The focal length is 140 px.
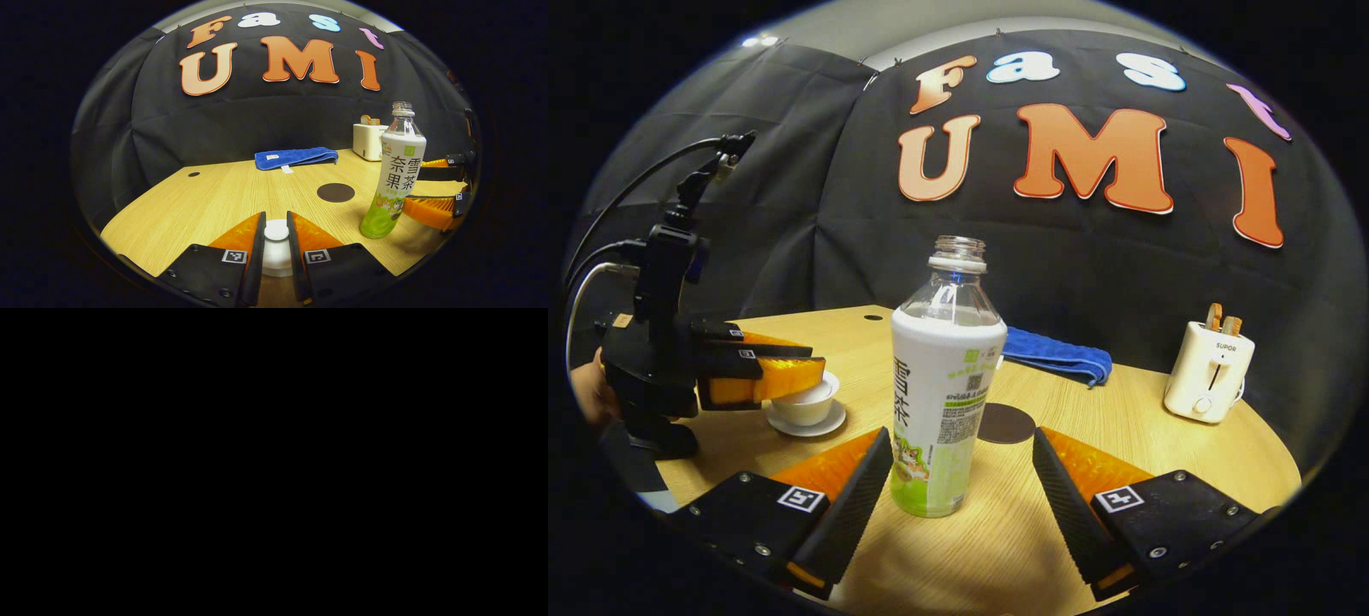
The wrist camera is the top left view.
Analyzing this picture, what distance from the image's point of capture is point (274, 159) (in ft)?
1.939

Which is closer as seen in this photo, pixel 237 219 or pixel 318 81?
pixel 237 219

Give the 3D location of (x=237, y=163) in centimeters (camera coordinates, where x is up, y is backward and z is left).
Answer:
(-4.4, -65.1, 18.7)

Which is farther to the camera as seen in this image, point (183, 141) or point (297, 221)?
point (183, 141)

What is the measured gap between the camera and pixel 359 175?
37.9 cm

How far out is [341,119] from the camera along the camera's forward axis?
1.950 feet

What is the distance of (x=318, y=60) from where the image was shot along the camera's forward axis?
18.07 inches

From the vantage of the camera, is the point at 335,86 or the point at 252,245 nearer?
the point at 252,245

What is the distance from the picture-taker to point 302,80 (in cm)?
51.2

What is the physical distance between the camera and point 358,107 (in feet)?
1.822

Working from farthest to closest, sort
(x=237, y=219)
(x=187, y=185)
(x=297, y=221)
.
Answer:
1. (x=187, y=185)
2. (x=237, y=219)
3. (x=297, y=221)

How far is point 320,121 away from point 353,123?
188 mm

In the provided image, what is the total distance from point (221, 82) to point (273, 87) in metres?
0.237

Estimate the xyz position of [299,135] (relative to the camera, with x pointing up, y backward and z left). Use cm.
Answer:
(10.7, -62.2, -11.3)

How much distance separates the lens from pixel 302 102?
557 millimetres

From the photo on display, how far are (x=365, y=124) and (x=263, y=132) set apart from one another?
1.512ft

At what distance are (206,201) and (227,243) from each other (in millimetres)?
294

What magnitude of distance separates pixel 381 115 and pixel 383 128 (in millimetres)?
231

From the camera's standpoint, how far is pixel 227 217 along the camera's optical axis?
0.854 feet

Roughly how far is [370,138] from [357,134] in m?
0.092

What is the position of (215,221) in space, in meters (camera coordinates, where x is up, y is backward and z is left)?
(-0.162, -0.246, 0.129)

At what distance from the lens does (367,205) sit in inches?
9.29

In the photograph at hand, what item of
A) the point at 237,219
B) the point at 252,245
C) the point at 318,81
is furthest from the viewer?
the point at 318,81
